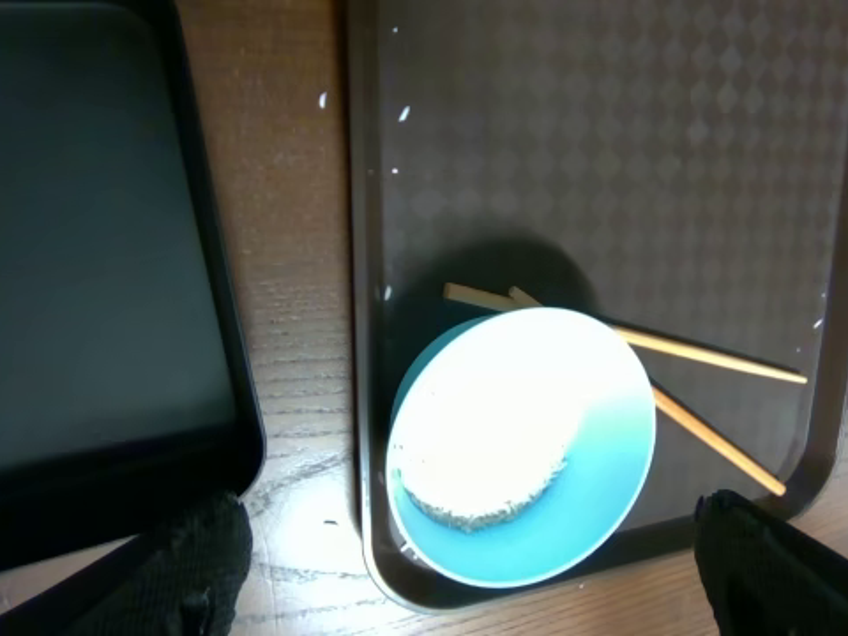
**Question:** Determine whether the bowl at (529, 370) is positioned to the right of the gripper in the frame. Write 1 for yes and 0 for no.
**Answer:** 1

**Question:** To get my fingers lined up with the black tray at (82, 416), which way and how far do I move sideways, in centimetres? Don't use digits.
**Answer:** Left fifteen centimetres

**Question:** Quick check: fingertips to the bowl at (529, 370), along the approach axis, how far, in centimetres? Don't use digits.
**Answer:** Sixteen centimetres

